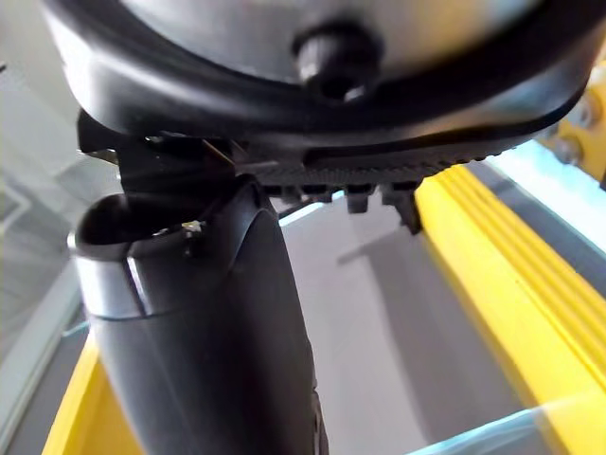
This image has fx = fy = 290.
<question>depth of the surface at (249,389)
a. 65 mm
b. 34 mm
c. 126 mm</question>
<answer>a.</answer>
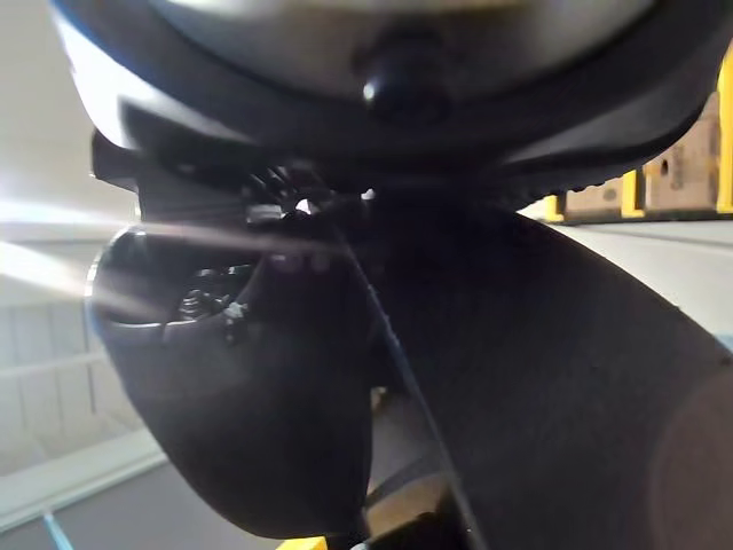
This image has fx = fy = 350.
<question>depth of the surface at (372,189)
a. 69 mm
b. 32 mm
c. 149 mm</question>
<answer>a.</answer>
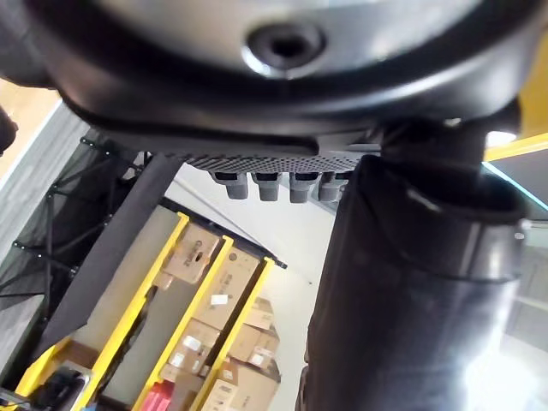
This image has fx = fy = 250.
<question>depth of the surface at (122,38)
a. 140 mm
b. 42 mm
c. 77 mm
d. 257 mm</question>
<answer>b.</answer>
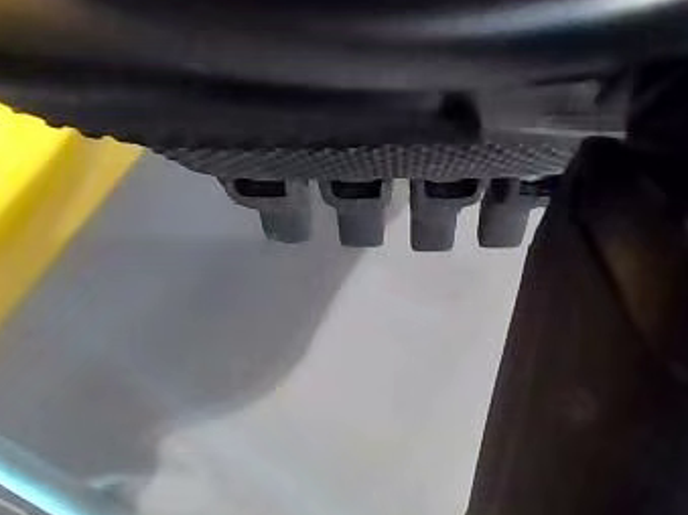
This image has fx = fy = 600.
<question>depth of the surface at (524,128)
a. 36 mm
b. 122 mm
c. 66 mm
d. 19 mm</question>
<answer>c.</answer>
